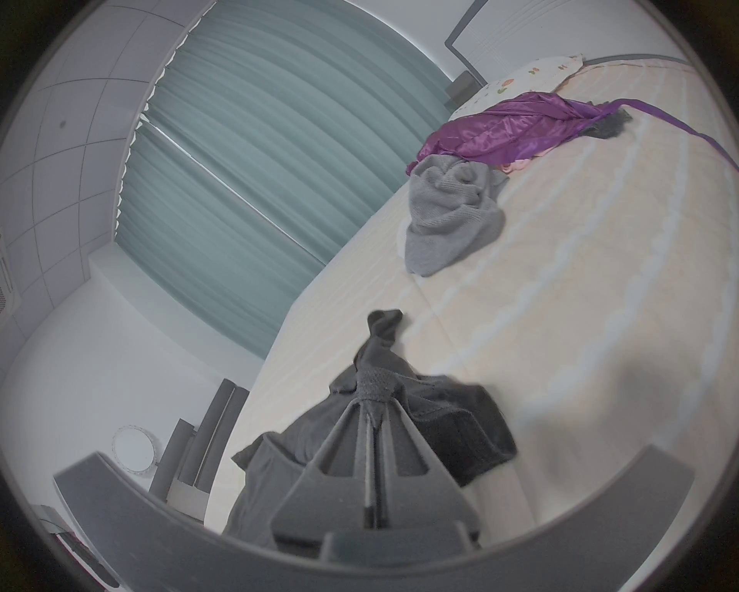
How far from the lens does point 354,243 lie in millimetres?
1025

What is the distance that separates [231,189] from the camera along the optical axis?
127.1 centimetres

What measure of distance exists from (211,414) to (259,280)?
4.900ft

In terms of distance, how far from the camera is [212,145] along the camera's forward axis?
3.487 feet

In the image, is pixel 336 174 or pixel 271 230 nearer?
pixel 336 174

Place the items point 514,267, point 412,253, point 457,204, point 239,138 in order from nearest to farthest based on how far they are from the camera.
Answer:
point 514,267
point 457,204
point 412,253
point 239,138

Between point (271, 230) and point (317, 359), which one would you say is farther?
point (271, 230)

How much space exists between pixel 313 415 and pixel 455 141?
1.705 feet

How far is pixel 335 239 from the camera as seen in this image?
5.037ft

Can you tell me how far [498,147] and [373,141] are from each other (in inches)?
48.12

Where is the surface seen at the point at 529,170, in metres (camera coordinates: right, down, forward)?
(0.259, -0.203, 0.234)

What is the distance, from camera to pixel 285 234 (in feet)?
4.933

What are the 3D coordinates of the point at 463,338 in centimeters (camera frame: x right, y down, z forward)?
(9.3, 4.2, 18.3)

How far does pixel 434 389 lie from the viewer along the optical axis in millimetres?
129

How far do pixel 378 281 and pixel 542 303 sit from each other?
32.8 cm

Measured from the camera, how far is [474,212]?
0.711 ft

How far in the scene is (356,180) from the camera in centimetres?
129.9

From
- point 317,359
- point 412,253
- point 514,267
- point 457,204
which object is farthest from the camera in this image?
point 317,359

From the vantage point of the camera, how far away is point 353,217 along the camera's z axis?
1.447 meters

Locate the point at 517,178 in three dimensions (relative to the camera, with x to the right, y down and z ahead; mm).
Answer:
(244, -193, 249)

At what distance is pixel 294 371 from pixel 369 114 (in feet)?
5.046

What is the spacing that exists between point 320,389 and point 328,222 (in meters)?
1.363

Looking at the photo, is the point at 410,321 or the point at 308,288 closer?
the point at 410,321
